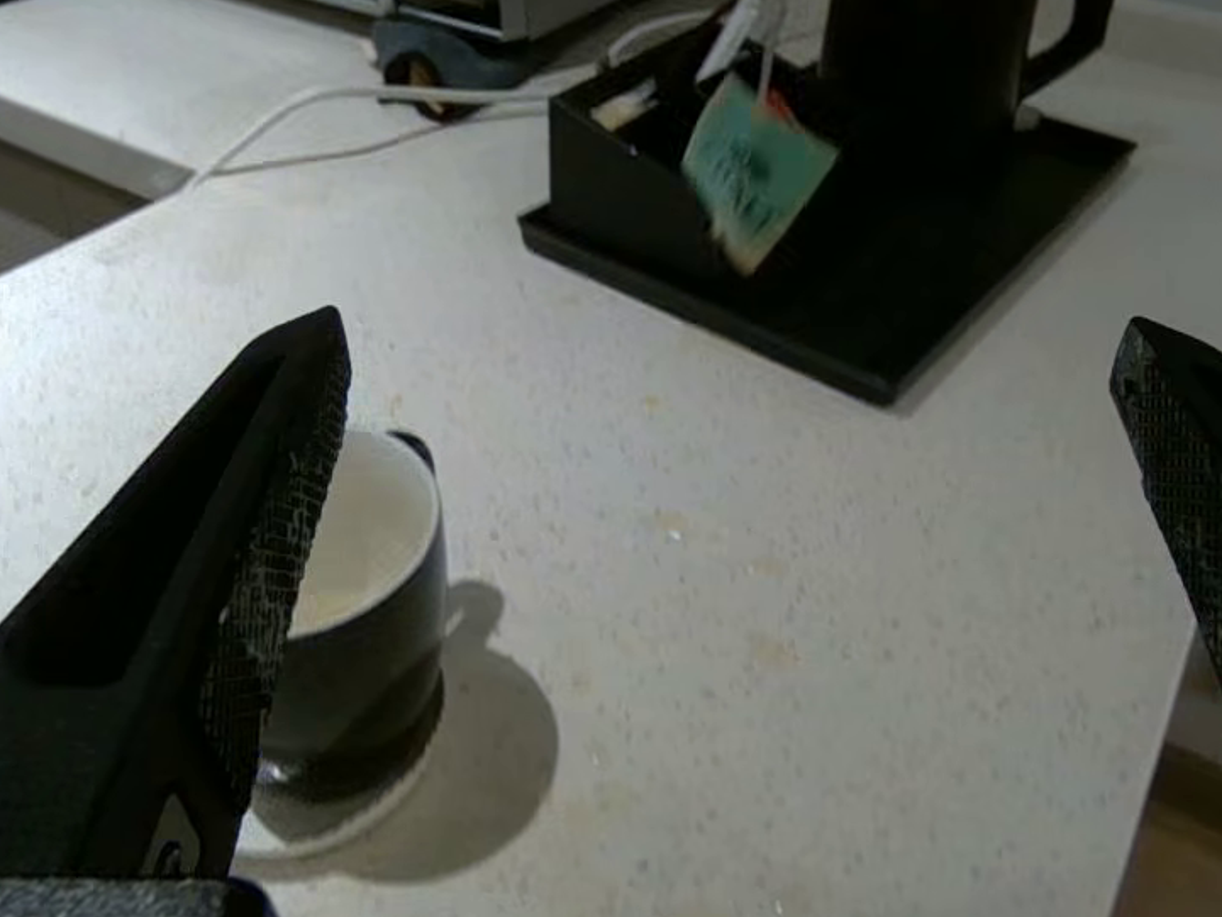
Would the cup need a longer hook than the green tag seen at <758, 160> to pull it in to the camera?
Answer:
No.
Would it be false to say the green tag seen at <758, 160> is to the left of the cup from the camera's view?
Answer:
Yes.
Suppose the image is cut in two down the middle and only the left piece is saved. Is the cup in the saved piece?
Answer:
Yes.
